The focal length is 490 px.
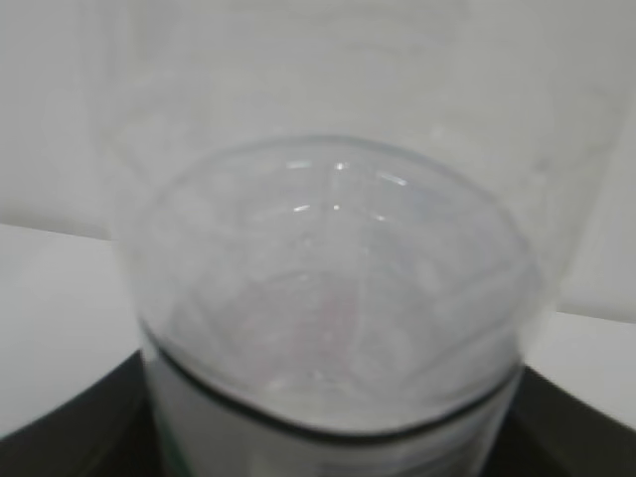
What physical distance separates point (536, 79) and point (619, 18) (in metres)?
0.053

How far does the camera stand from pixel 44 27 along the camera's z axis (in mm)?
338

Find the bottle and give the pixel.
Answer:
[333,298]

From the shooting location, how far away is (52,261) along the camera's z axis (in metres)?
0.379

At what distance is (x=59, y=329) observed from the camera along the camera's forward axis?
31.7 centimetres

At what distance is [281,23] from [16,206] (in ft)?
0.944

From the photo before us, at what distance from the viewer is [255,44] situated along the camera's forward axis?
31.5cm

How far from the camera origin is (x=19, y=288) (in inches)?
13.73

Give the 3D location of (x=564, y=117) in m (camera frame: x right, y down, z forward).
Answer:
(0.158, -0.067, 0.318)

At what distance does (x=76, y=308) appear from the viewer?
1.101 ft

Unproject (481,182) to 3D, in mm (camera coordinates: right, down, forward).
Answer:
(117, -28, 355)

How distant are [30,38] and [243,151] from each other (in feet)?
0.549

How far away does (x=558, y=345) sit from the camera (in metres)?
0.346

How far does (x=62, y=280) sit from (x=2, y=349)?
0.071 meters

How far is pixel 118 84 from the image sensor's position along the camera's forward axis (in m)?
0.340
